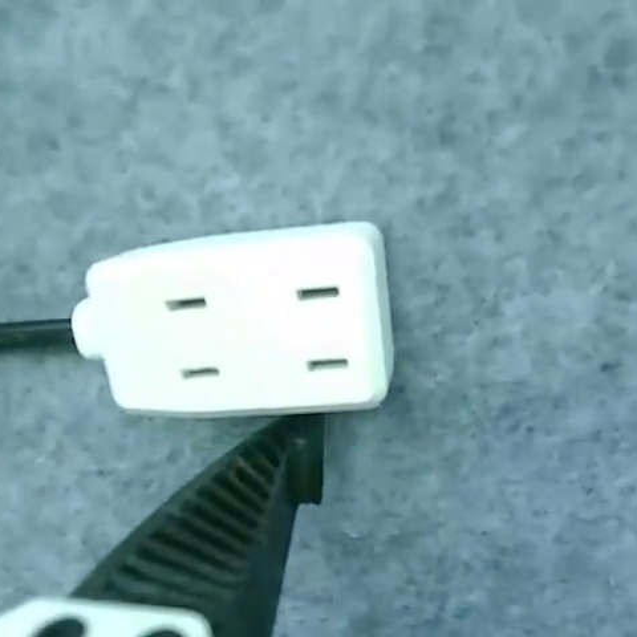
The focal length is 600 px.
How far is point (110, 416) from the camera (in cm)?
12.3
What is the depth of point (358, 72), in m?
0.10
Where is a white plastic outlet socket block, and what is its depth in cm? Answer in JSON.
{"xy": [248, 324], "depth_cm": 9.6}
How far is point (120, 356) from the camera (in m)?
0.10
